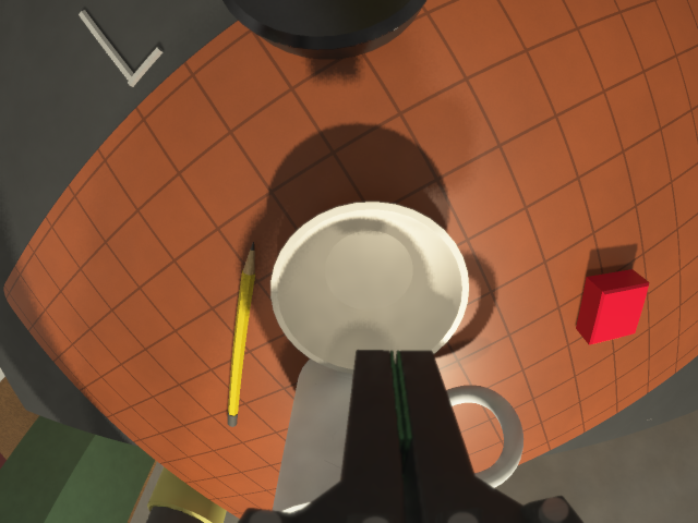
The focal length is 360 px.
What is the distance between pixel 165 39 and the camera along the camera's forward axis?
131mm

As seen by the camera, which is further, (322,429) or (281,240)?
(281,240)

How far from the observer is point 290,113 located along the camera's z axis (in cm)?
14.7

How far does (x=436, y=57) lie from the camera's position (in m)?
0.134

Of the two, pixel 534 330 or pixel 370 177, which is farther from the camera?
pixel 534 330

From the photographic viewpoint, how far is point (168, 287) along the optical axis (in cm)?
18.6

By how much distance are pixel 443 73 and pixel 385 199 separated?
0.065 meters

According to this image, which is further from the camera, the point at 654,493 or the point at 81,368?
the point at 654,493

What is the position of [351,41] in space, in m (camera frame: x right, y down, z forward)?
(0.001, -0.076, 0.106)

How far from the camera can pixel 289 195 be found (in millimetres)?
163

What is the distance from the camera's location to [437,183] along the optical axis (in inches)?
6.24

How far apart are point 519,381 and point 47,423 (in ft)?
6.392

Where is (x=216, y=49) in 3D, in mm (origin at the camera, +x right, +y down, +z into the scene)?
(-60, -97, 134)

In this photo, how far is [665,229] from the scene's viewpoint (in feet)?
0.528

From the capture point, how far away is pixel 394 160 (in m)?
0.155

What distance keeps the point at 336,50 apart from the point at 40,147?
0.188 m

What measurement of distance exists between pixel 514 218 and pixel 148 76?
195 millimetres
